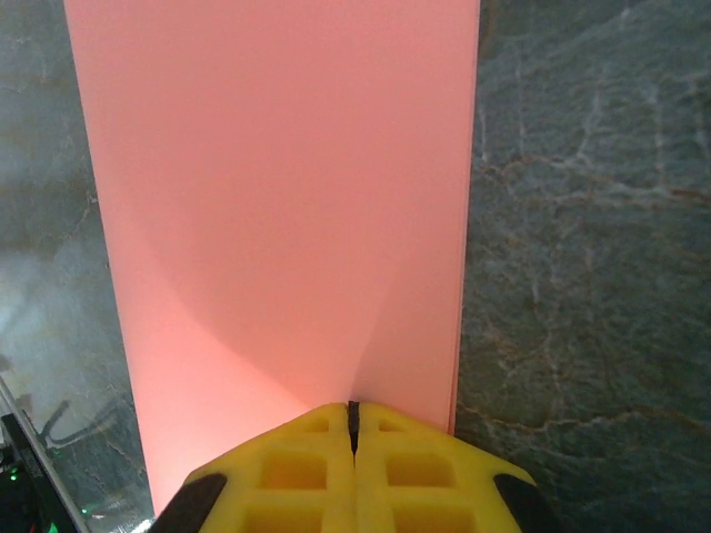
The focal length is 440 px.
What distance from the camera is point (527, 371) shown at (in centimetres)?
6.8

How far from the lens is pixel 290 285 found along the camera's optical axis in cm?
9.8

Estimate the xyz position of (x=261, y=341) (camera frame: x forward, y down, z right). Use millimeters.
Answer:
(111, 20, -25)

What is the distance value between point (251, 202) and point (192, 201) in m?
0.028

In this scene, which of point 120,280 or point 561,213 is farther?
point 120,280

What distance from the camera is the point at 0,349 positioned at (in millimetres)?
428

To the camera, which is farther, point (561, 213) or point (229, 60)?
point (229, 60)

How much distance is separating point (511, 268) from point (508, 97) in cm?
2.5

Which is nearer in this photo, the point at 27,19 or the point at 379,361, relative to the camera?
the point at 379,361

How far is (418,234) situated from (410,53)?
0.029m

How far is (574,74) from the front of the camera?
0.184ft

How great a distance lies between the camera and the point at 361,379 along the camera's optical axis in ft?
0.294

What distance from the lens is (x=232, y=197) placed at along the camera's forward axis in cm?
10.7

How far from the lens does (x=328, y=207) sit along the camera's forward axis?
0.281 feet

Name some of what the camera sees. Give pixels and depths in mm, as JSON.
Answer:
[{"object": "paper", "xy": [278, 222], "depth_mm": 97}]

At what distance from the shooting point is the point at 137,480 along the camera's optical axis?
0.208m

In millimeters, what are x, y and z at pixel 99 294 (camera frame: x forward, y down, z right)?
(197, 15, -119)

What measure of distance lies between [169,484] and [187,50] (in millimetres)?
166
